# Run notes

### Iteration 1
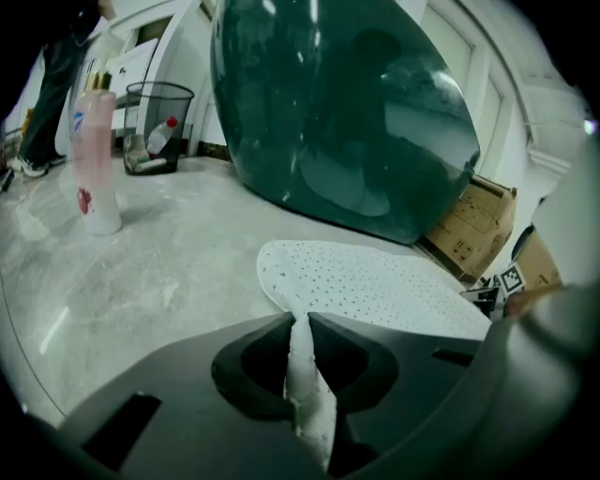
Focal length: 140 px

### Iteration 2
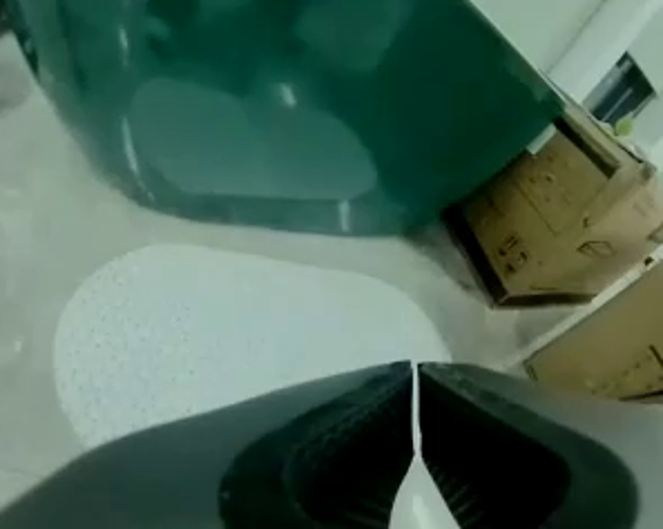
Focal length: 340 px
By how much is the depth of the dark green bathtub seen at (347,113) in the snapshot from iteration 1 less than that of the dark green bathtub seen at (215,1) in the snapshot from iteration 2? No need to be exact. 7cm
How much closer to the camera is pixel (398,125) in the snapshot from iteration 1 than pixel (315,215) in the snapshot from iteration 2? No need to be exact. 47cm
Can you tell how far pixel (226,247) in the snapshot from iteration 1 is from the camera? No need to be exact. ~19cm
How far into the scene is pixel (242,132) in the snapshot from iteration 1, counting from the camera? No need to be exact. ~27cm
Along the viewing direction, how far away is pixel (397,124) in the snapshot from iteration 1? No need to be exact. ~23cm
